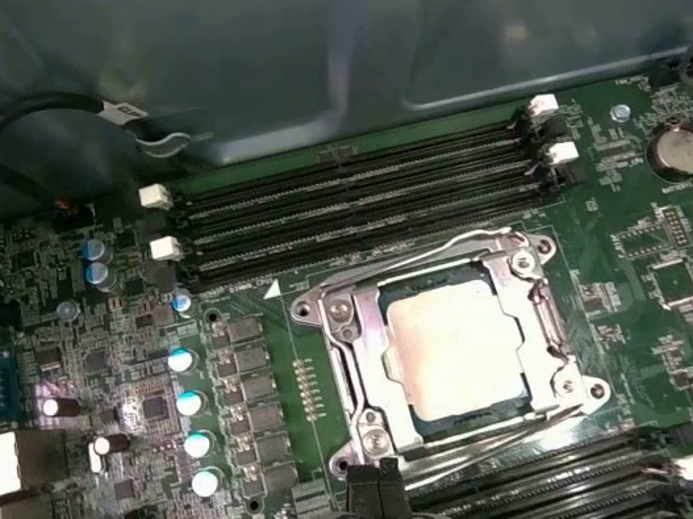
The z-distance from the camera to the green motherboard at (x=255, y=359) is 17.7 cm.
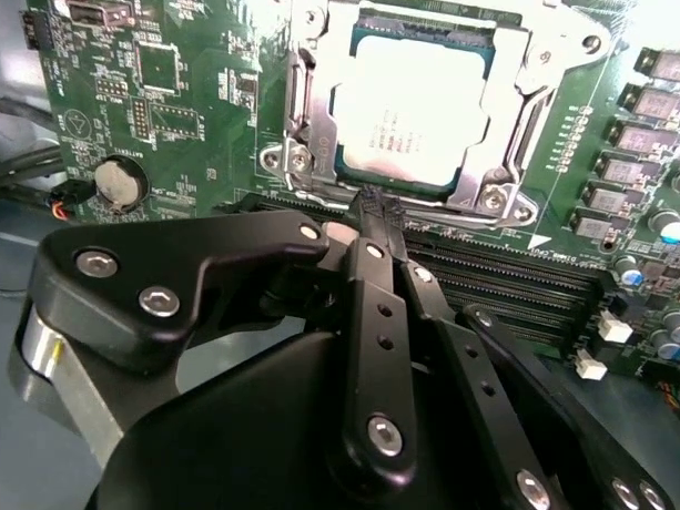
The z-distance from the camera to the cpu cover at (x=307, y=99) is 14.6 cm.
